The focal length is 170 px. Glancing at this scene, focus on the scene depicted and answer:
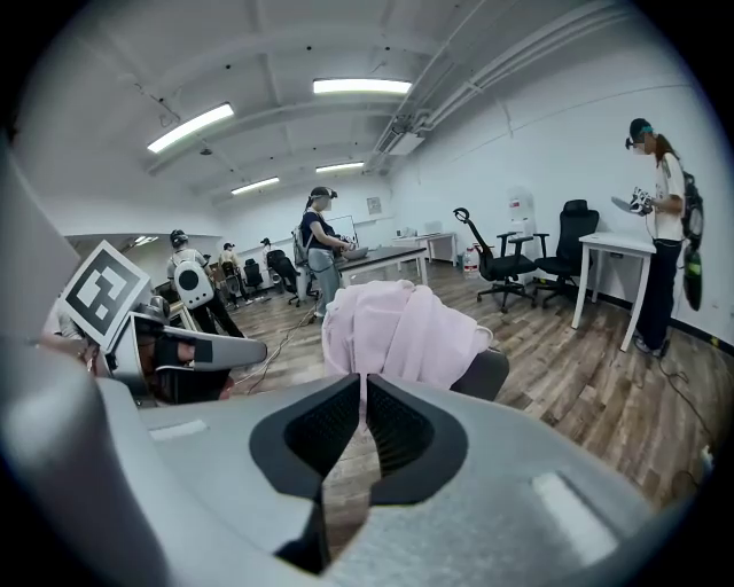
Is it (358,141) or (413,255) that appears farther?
(358,141)

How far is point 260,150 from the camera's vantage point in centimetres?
283.9

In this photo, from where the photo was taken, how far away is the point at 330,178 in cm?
463.6

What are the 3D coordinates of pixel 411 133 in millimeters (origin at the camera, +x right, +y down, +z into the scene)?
(890, -3044, 2613)

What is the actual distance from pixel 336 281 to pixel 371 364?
1.790 m

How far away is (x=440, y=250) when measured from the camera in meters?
3.697

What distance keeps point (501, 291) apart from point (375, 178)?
16.523 ft

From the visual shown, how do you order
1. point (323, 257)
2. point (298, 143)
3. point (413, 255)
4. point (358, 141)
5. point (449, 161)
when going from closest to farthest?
point (413, 255)
point (323, 257)
point (449, 161)
point (298, 143)
point (358, 141)

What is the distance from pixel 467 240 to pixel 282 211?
15.817ft

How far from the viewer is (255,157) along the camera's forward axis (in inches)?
118.57

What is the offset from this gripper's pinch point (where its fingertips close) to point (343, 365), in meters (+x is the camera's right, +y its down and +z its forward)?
(-0.025, 0.056, 0.134)

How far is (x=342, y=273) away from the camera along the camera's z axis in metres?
1.353

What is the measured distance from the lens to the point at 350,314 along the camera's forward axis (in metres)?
0.247

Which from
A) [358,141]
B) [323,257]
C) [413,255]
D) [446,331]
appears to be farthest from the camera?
[358,141]

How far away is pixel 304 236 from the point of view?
1762mm

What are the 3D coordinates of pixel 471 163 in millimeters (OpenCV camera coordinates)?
(1743, -2082, 2187)

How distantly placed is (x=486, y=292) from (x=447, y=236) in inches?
76.96

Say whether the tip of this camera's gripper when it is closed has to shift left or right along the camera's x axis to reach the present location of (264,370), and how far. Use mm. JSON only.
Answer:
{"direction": "left", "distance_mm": 908}

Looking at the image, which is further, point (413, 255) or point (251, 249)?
point (251, 249)

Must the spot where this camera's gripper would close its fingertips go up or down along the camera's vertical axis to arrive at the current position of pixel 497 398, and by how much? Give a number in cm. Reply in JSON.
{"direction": "down", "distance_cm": 52.8}

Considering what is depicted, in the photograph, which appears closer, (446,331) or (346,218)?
(446,331)

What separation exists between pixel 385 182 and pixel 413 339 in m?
6.055

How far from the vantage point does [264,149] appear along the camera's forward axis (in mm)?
2844

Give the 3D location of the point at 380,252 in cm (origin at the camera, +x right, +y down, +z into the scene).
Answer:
(15.6, -39.3, 176.4)

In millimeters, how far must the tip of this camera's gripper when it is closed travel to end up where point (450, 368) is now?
120

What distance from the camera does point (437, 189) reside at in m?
3.204

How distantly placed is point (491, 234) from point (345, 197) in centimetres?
410.5
